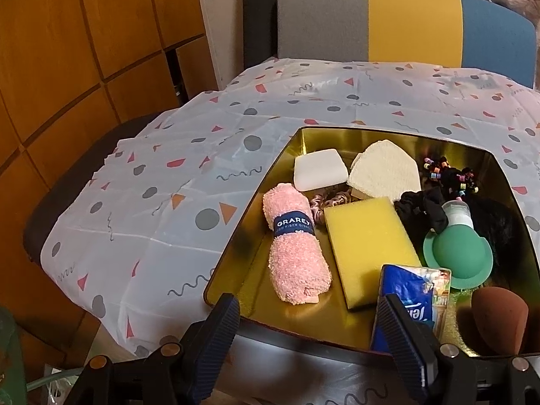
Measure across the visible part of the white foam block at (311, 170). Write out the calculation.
Actual size ~ 5.8 cm
Edges: (293, 175), (344, 164)
Size in pixels = sqrt((344 - 293)**2 + (175 - 164)**2) = 52 px
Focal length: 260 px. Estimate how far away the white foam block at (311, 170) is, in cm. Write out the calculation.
Distance from the camera = focal length * actual size / size in pixels = 260 * 5.8 / 52 = 29.0 cm
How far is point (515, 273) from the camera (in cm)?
20.2
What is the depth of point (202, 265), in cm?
26.3
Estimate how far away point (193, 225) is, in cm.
30.1
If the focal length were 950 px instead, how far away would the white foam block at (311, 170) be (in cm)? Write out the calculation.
Distance from the camera = focal length * actual size / size in pixels = 950 * 5.8 / 52 = 106.0 cm
